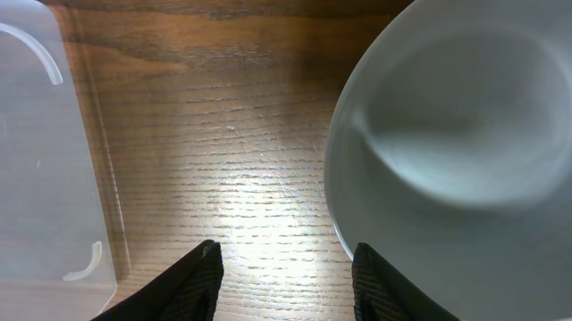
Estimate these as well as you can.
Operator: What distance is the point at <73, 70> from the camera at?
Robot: Its depth is about 13.9 cm.
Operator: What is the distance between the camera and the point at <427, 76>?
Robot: About 12.2 cm from the camera.
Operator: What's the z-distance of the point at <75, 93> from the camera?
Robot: That's 14.2 cm.
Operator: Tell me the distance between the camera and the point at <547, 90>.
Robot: The depth is 11.8 cm.
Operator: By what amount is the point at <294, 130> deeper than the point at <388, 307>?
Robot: About 6.5 cm.
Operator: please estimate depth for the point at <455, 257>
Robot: That's 13.3 cm.
